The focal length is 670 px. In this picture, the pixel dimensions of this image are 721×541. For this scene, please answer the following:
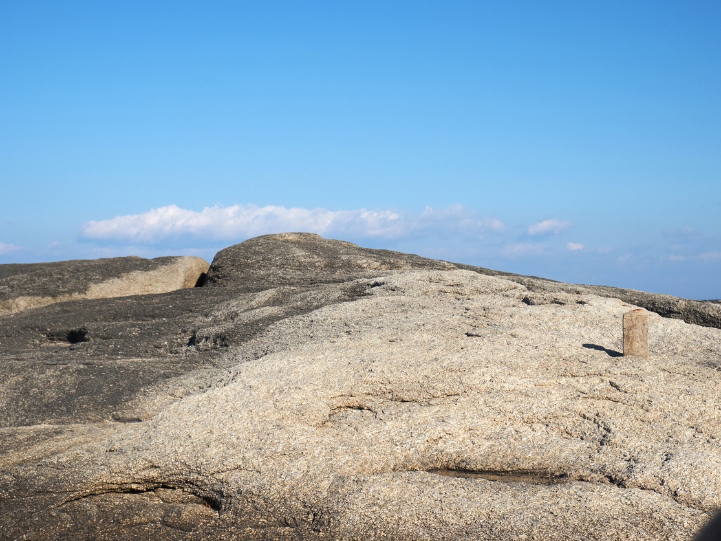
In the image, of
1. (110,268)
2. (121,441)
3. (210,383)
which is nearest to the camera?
(121,441)

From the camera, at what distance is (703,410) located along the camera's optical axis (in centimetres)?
683

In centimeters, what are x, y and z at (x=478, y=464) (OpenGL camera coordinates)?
(108, -179, -613)

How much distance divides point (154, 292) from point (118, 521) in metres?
10.7

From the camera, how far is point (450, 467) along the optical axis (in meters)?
6.13

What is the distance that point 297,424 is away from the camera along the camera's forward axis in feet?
21.8

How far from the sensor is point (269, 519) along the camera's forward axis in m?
5.41

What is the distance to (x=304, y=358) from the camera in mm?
8067

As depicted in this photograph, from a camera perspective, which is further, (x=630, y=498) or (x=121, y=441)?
(x=121, y=441)

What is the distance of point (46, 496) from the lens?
5.81 metres

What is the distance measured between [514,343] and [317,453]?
3220mm

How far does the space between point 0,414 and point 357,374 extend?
4322 millimetres

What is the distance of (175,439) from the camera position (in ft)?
21.0

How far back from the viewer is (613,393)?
7.16 metres

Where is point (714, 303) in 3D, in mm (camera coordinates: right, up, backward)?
(6898, -637, -12998)

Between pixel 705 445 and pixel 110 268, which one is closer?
pixel 705 445

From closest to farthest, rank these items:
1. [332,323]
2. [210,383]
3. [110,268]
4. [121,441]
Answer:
[121,441] < [210,383] < [332,323] < [110,268]

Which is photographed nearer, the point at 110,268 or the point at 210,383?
the point at 210,383

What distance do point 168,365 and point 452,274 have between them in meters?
5.38

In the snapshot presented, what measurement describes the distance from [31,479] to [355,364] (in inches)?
137

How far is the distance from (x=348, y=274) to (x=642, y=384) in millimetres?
7578

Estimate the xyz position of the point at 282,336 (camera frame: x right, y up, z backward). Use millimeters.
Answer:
(-1100, -931, -9424)

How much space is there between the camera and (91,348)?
1051 centimetres
